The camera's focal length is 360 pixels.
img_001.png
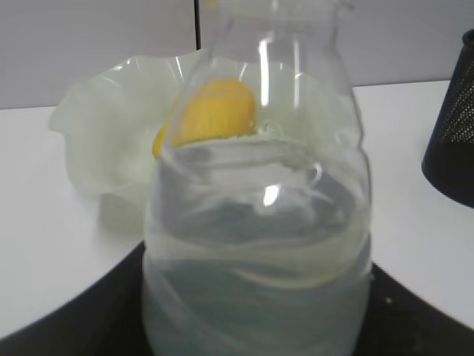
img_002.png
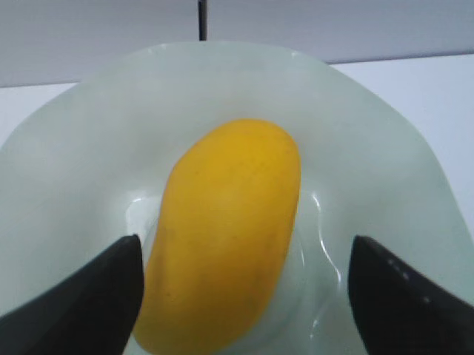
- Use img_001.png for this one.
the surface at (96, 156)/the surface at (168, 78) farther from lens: surface at (168, 78)
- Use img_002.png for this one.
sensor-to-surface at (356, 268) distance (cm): 11.2
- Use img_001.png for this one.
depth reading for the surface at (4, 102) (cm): 36.0
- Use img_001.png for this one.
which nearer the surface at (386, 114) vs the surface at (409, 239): surface at (409, 239)
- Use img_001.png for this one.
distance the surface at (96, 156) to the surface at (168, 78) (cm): 11.9
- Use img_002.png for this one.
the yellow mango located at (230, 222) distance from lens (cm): 15.6
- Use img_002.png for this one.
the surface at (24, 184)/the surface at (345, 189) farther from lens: surface at (345, 189)
